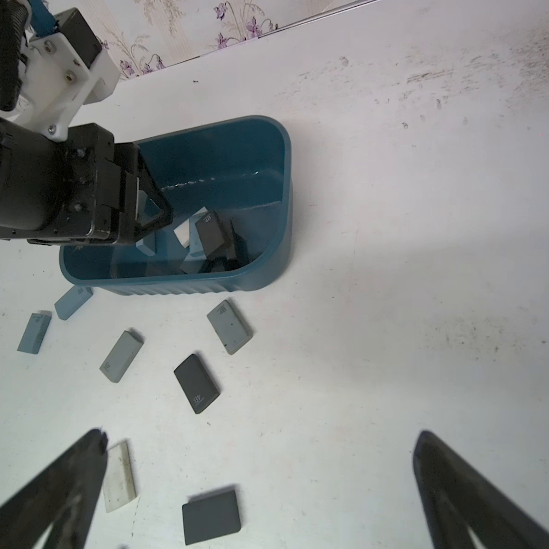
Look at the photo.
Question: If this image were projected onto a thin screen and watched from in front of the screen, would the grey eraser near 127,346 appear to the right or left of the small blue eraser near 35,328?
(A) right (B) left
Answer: A

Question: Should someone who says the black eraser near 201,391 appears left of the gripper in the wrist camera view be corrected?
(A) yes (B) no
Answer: B

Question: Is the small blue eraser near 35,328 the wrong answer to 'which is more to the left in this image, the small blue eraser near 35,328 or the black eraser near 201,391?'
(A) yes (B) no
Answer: B

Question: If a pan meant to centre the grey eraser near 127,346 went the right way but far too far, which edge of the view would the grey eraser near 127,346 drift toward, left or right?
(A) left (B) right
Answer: B

